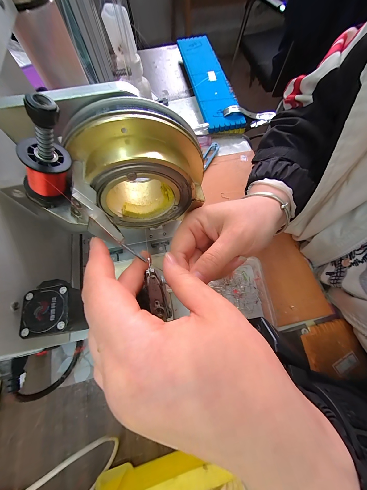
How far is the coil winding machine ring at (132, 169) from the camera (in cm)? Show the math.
Edge pixels: (63, 147), (200, 147)
Physical size ≈ 12.0 cm
Size in the image = 200 − 63 = 137 px
Focal length ≈ 180 px
Depth = focal length × physical size / size in the image = 180 × 12.0 / 137 = 15.8 cm
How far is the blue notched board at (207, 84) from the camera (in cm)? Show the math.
Edge pixels: (190, 37), (230, 133)
Physical size ≈ 24.6 cm
Size in the image = √((230 − 190)² + (133 − 37)²) = 104 px
Depth = focal length × physical size / size in the image = 180 × 24.6 / 104 = 42.6 cm
